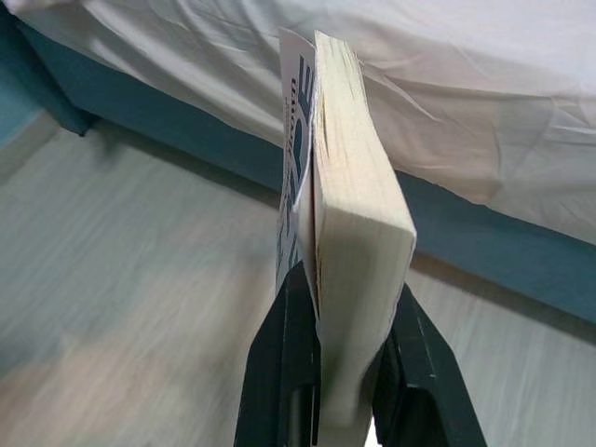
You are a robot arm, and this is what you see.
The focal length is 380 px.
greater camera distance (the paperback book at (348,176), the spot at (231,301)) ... spot at (231,301)
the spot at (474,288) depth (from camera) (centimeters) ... 71.6
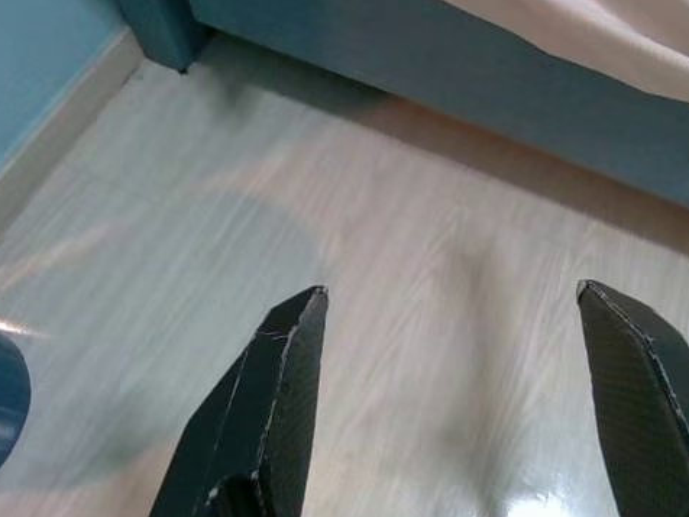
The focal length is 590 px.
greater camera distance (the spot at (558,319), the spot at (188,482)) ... spot at (558,319)
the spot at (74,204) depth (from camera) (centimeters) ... 79.0
